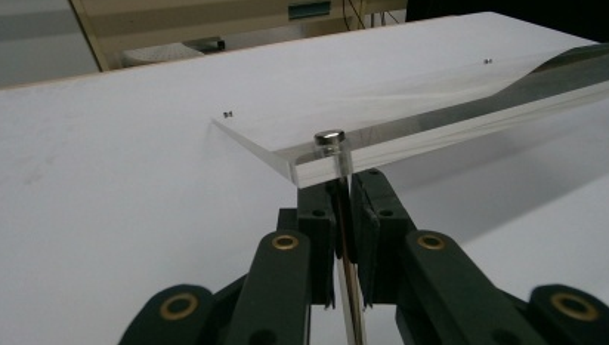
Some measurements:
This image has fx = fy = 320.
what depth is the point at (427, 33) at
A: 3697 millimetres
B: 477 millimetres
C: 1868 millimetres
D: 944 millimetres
B

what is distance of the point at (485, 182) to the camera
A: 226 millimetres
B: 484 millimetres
A

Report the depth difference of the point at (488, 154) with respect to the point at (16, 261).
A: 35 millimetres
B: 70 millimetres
B

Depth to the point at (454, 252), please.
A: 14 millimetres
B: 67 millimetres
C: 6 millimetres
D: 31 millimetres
B

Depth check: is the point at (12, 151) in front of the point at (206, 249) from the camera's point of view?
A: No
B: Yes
A

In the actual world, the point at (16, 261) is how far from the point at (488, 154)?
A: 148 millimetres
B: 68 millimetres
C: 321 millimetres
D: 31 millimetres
C

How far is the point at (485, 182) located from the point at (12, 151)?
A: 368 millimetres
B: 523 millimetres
A

